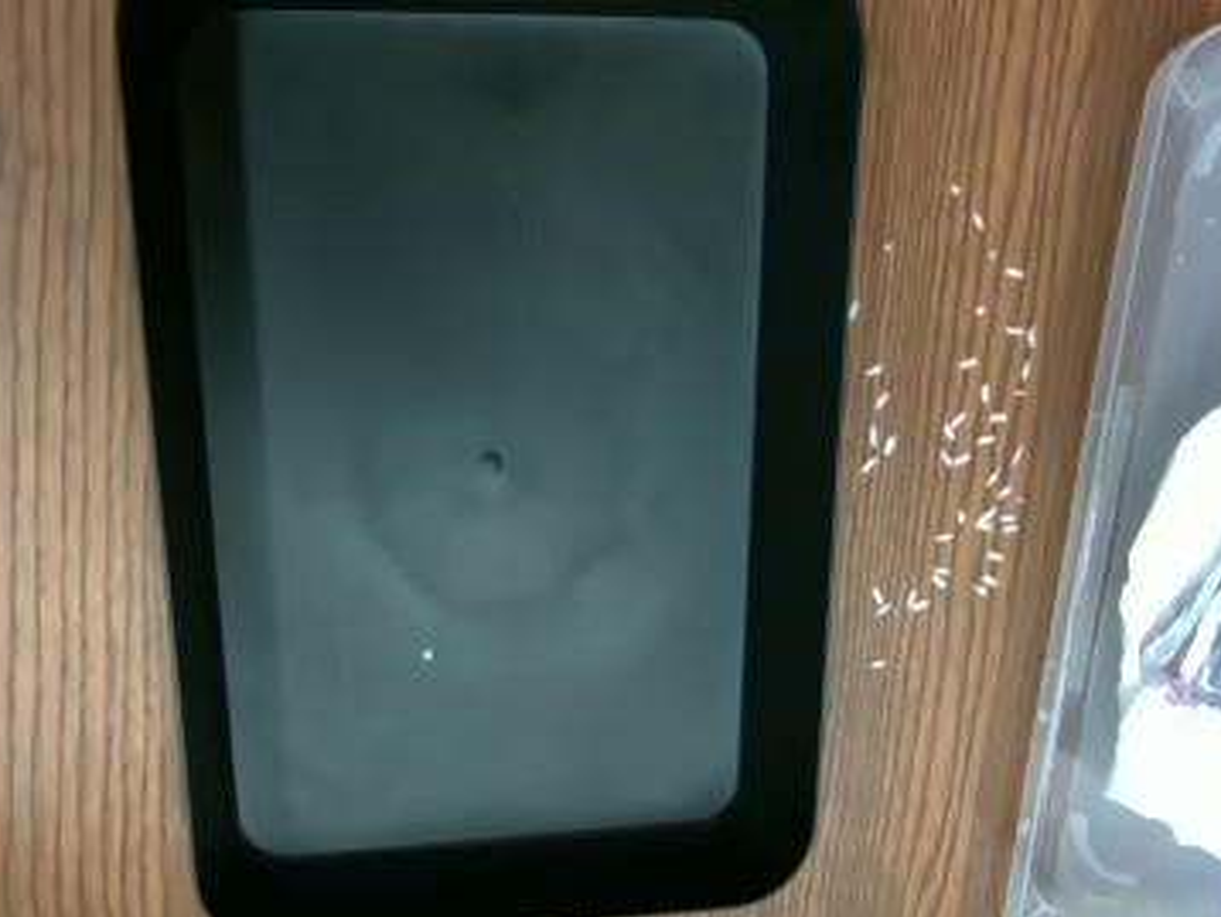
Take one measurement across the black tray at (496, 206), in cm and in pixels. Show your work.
Physical size ≈ 20.6 cm
Opposite edges: (162, 473), (833, 473)
Size in pixels = 833 − 162 = 671 px
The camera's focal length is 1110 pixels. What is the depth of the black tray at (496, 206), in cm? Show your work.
Distance from the camera = focal length × physical size / size in pixels = 1110 × 20.6 / 671 = 34.1 cm
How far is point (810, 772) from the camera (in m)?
0.377
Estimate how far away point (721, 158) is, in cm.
32.2
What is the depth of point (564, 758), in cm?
36.4
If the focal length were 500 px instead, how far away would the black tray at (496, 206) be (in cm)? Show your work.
Distance from the camera = focal length × physical size / size in pixels = 500 × 20.6 / 671 = 15.4 cm
